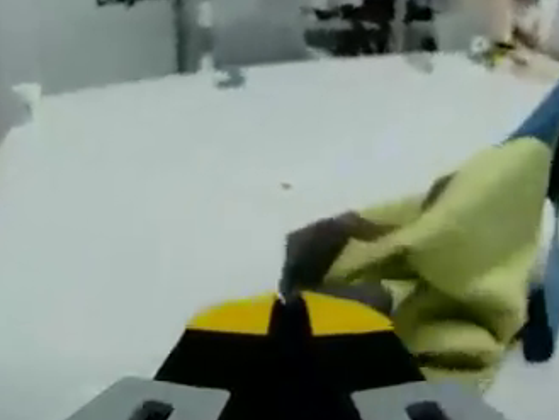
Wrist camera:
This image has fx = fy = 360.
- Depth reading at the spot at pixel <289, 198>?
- Maybe 32.2 centimetres.
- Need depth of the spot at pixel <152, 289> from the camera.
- I'd say 23.3 centimetres.
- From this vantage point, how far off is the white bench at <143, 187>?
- The camera is 30.0 centimetres from the white bench at <143, 187>.
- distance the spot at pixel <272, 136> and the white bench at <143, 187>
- It comes to 15.6 centimetres.
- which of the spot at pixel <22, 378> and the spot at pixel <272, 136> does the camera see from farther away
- The spot at pixel <272, 136> is more distant.
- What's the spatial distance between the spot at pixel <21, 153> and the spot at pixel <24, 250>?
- 13.1 centimetres
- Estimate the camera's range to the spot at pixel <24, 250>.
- Somewhere near 22.6 centimetres.
